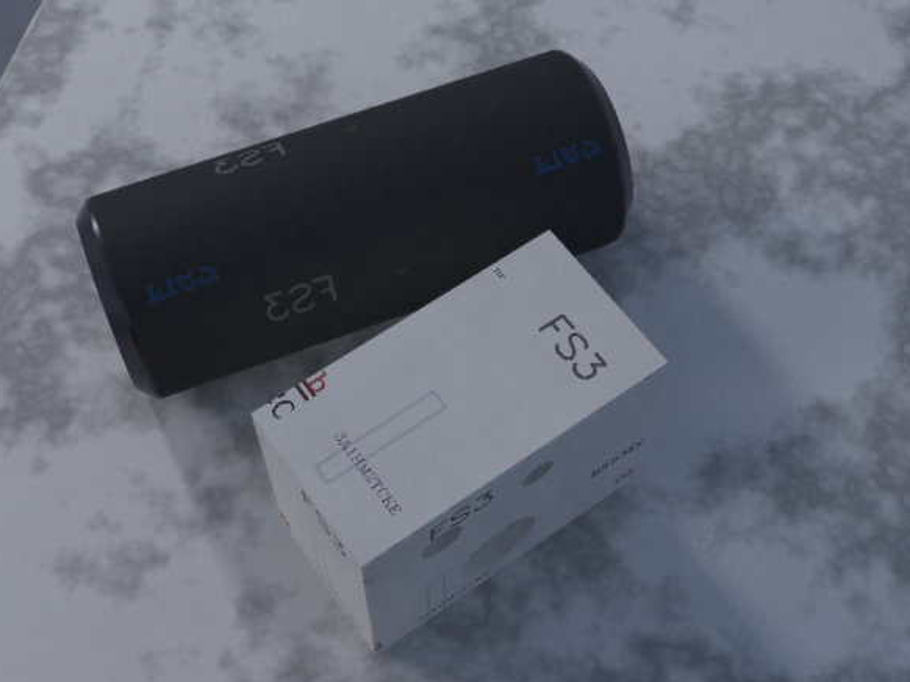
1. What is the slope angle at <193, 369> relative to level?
88°
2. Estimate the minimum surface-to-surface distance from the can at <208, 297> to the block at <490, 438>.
1.5 cm
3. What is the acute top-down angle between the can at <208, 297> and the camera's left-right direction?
22°
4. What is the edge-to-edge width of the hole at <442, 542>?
1.0 cm
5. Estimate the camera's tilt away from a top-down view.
29°
